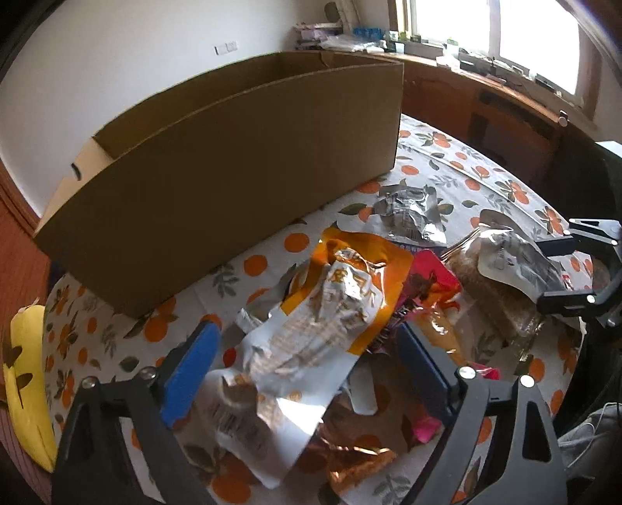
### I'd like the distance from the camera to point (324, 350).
117 mm.

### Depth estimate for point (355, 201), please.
217 mm.

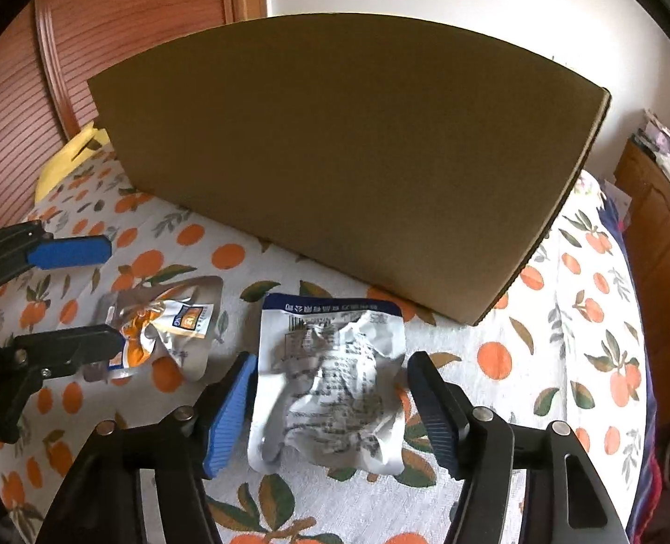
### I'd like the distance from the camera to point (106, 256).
135 mm.

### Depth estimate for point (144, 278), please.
151 mm.

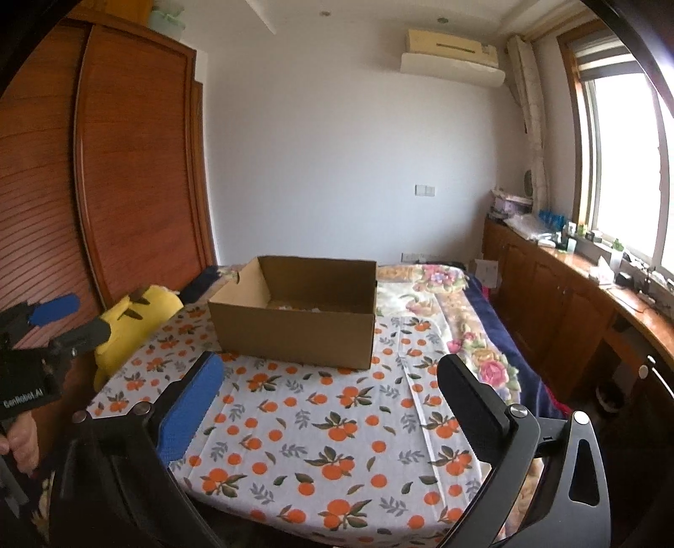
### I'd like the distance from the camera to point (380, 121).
1777 mm.

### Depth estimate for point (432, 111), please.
1671 mm.

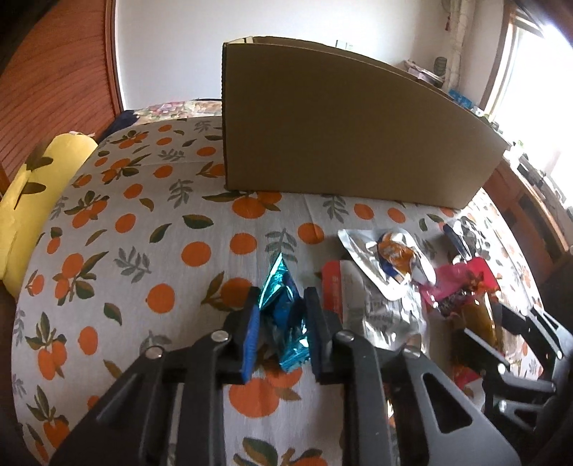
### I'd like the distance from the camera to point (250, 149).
150 mm.

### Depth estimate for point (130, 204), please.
161 mm.

